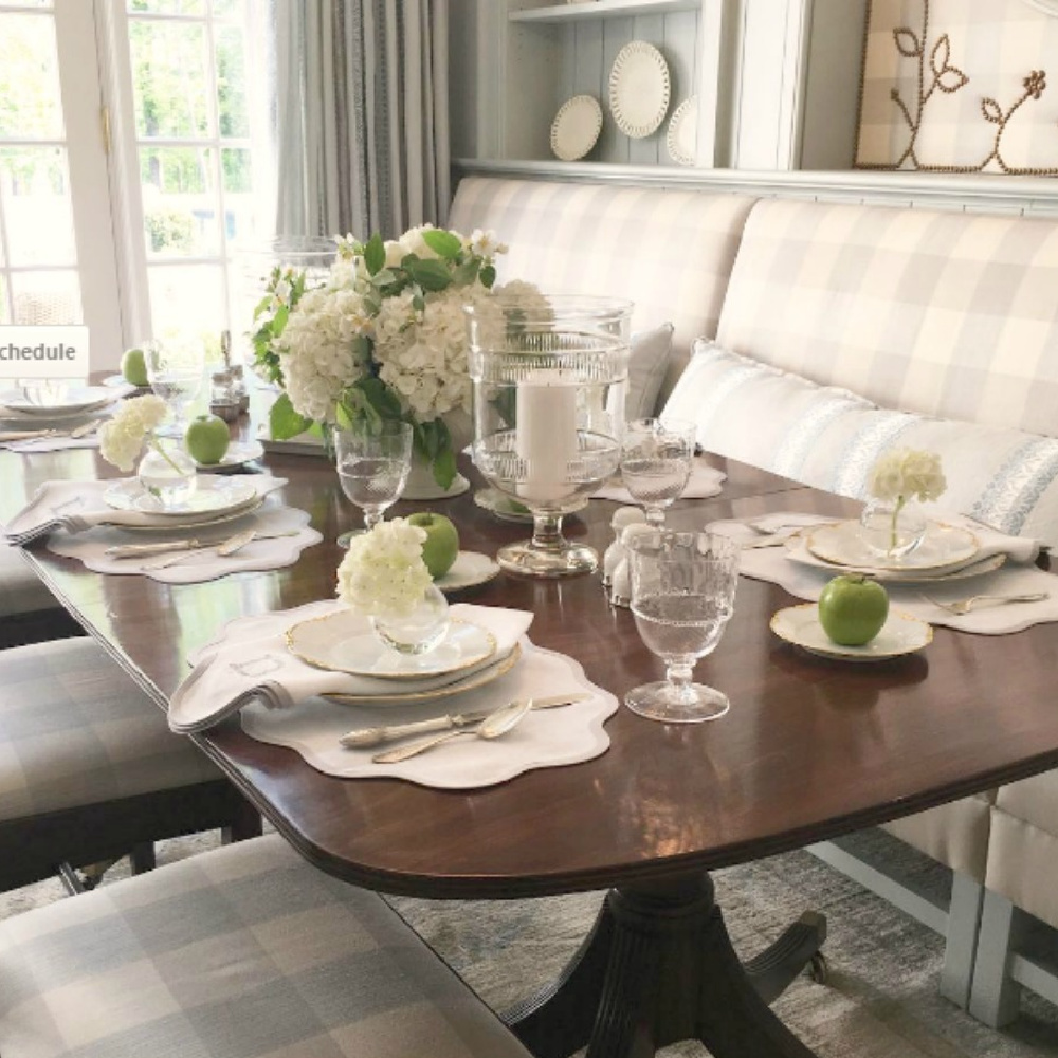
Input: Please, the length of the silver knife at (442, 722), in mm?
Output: 238mm.
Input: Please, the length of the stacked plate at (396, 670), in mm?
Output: 220mm.
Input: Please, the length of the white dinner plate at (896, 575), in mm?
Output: 236mm.
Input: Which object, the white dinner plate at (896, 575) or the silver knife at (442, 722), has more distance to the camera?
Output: The white dinner plate.
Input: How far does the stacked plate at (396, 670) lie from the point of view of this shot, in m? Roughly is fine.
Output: 1.89m.
